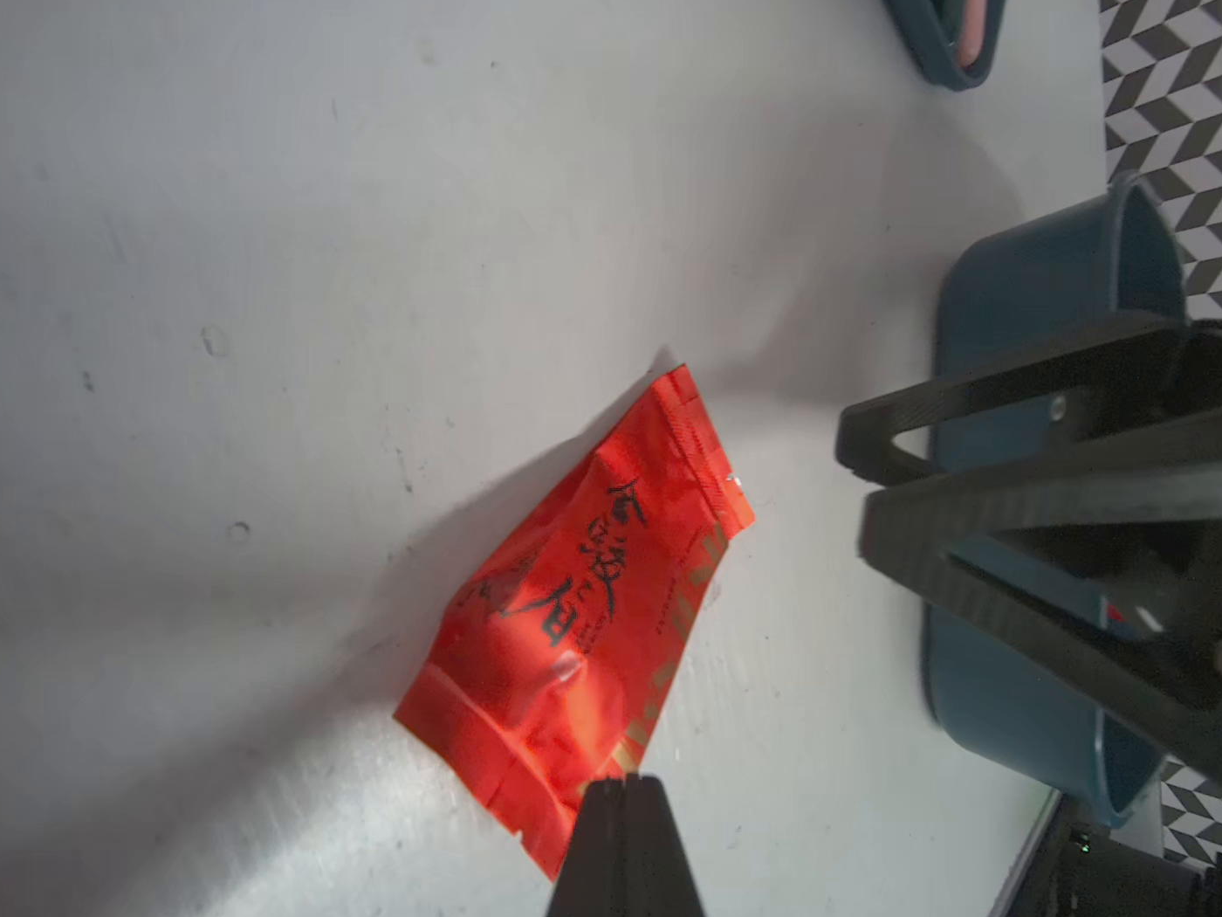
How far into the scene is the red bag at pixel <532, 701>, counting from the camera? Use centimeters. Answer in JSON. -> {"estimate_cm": 12.8}
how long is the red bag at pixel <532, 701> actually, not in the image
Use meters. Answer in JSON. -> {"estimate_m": 0.106}
